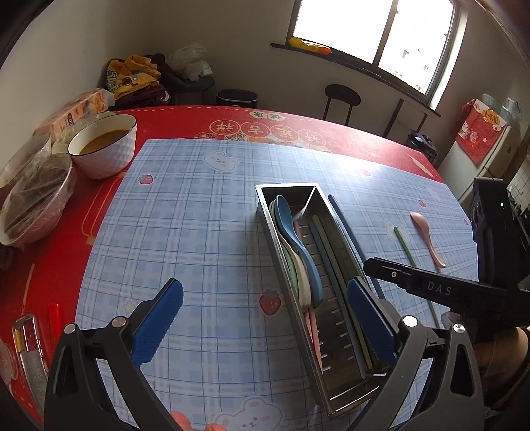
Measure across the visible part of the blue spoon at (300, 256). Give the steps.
Real span ≈ 13.5 cm
Edges: (275, 199), (321, 302)
Span in the image = sqrt((321 - 275)^2 + (302 - 199)^2) = 113 px
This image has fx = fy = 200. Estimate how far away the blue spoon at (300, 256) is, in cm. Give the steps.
Depth = focal length * real span / span in the image = 200 * 13.5 / 113 = 23.9 cm
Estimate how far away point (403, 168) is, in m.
0.504
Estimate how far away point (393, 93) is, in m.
1.058
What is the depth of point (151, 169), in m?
0.314
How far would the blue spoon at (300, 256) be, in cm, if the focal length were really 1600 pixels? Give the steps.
Depth = focal length * real span / span in the image = 1600 * 13.5 / 113 = 191.2 cm
